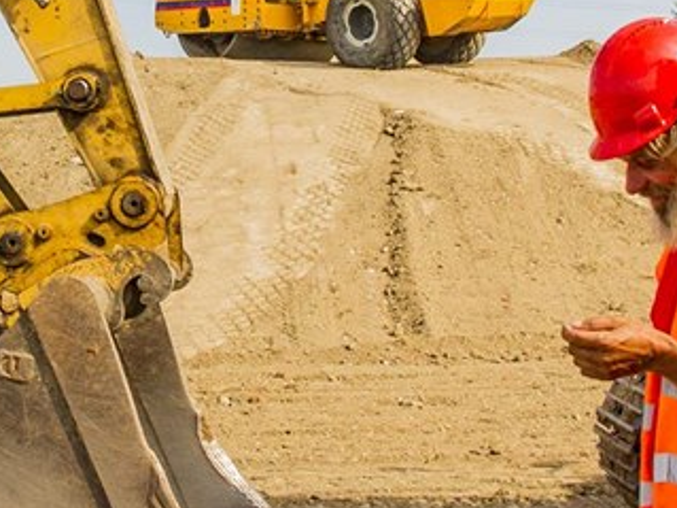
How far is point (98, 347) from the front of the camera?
206 inches

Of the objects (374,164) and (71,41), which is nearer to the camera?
(71,41)

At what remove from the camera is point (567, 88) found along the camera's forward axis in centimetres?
1830

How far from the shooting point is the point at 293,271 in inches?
532

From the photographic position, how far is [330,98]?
53.9 ft

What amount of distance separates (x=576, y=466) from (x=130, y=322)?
3.44m

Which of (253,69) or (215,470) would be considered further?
(253,69)

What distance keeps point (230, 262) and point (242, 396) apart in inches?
115

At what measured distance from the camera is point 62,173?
15.2 meters

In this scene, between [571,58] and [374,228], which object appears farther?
[571,58]

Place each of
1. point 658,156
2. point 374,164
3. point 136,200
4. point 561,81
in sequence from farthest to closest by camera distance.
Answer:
1. point 561,81
2. point 374,164
3. point 136,200
4. point 658,156

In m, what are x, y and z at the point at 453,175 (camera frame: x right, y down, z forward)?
(0.98, -0.67, 14.80)

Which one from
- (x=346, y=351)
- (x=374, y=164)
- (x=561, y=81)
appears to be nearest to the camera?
(x=346, y=351)

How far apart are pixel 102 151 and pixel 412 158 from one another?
373 inches

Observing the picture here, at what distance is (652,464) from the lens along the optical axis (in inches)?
126

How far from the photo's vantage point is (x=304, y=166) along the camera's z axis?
15.0 m

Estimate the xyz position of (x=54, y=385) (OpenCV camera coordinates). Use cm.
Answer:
(-86, 40, 525)

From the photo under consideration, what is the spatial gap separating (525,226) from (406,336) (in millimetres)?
2121

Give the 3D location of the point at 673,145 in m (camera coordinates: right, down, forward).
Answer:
(0.58, -0.19, 2.99)

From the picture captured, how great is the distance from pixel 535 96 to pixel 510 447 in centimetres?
880

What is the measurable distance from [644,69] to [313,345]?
9623 mm

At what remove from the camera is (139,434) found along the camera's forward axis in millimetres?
5175

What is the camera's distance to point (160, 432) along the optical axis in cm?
596
